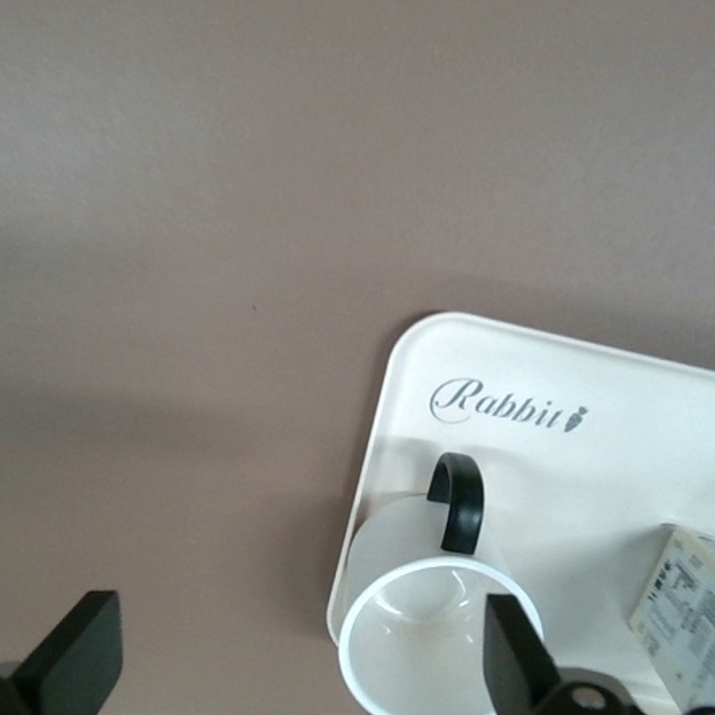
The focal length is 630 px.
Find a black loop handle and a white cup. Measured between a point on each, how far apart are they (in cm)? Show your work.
Black loop handle: at (455, 486), depth ≈ 29.2 cm
White cup: at (408, 555), depth ≈ 29.0 cm
Offset in the image plane ≈ 3.9 cm
Depth offset = 29.2 - 29.0 = 0.2 cm
Total distance = √(offset in the image plane² + depth offset²) = √(3.9² + 0.2²) = 3.9 cm
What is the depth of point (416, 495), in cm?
35.6
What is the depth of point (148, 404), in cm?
35.5
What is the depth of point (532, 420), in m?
0.349
